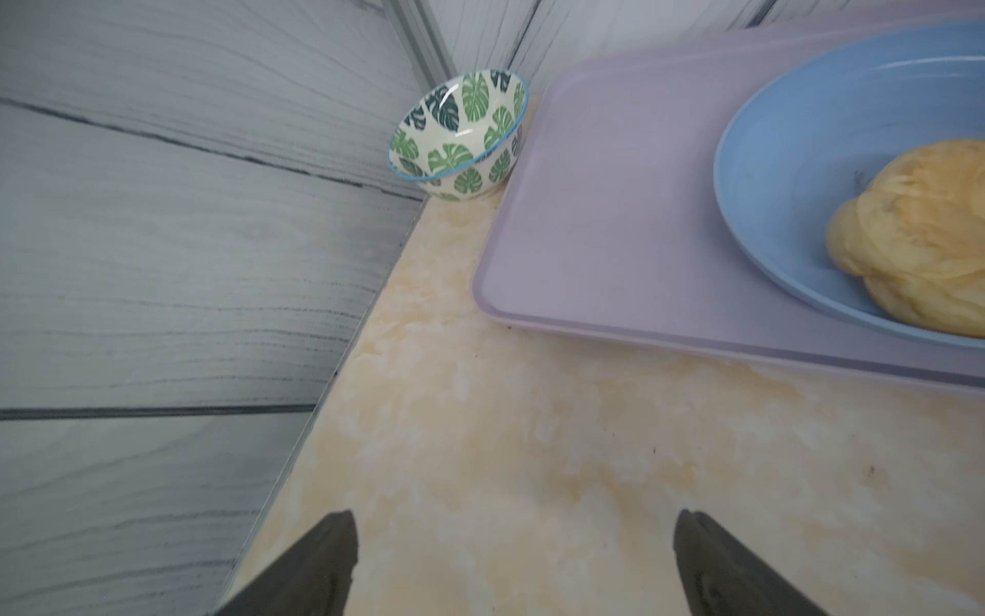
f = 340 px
From the wrist camera's point of view, how high or low is the leaf-patterned bowl at 458,135 relative to the gripper's aim (millimetres)? up 91 millimeters
How far from the tips of my gripper is the blue plate at 789,159 (millimetres)? 252 millimeters
What's the sideways correction so the jaws line up with the lilac tray at 613,213 (millimetres)? right 76 millimeters
How far should the end effector advance along its axis to be level with the lilac tray at 613,213 (millimetres)? 184 millimeters
